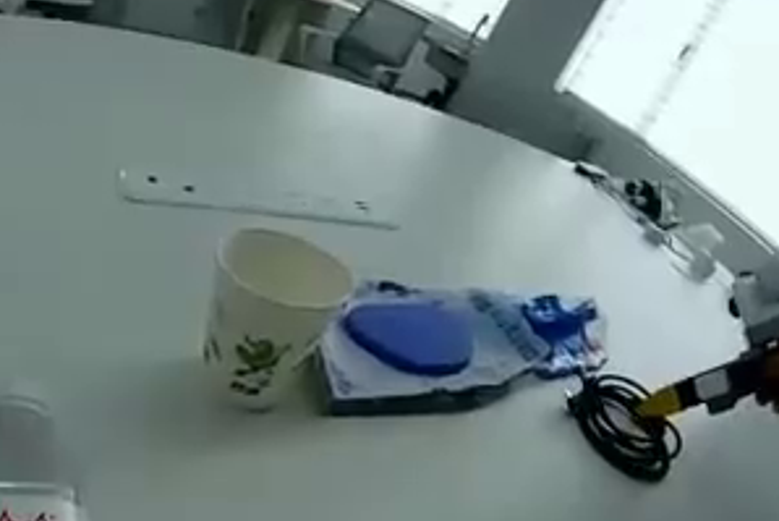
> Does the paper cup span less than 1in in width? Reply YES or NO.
NO.
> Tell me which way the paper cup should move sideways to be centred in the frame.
Right.
